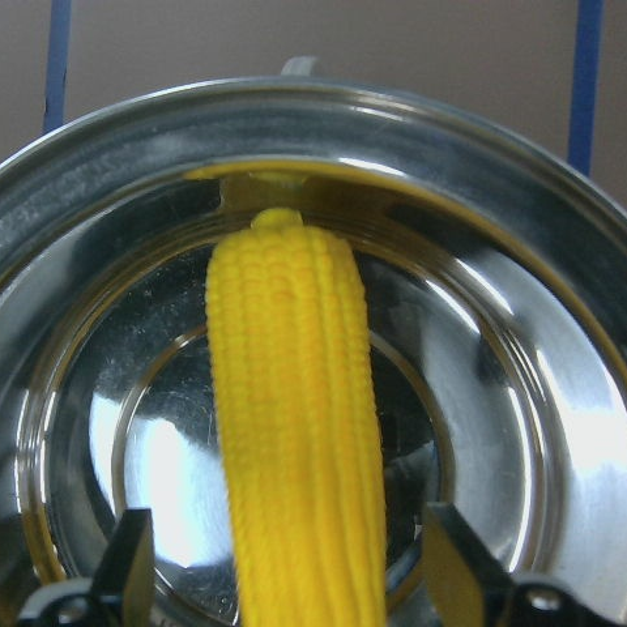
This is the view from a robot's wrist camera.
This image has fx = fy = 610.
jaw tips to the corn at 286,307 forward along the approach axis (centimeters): 4
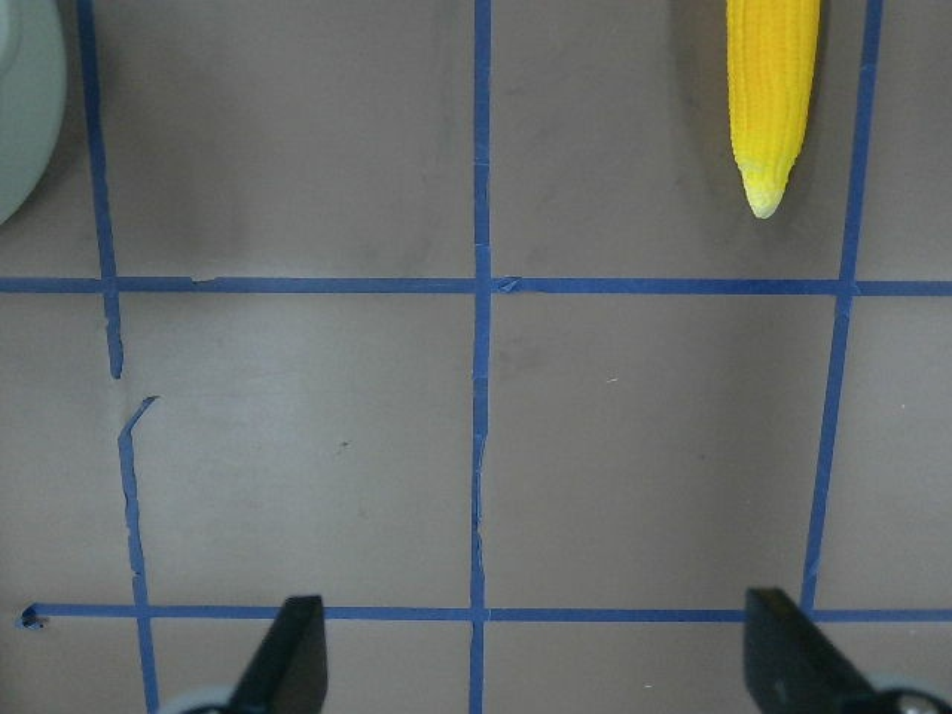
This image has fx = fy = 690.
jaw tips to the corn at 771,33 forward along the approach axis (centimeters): 24
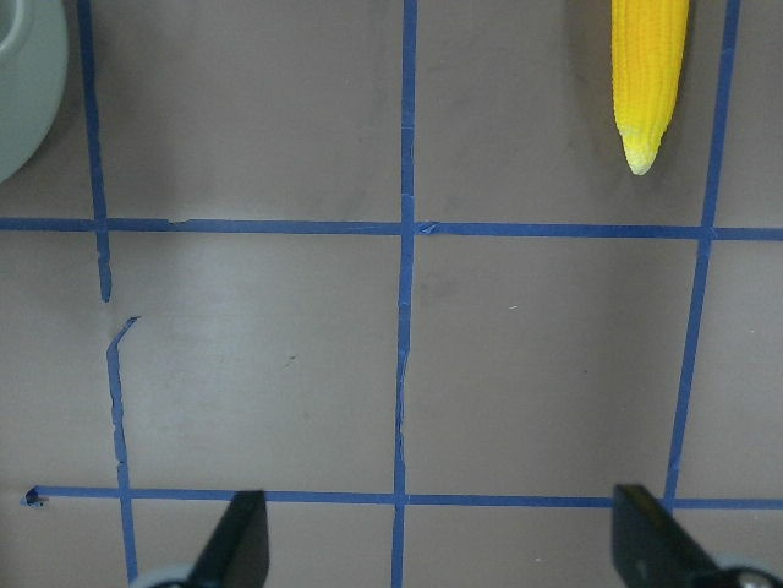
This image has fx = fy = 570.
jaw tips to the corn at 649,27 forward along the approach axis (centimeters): 24
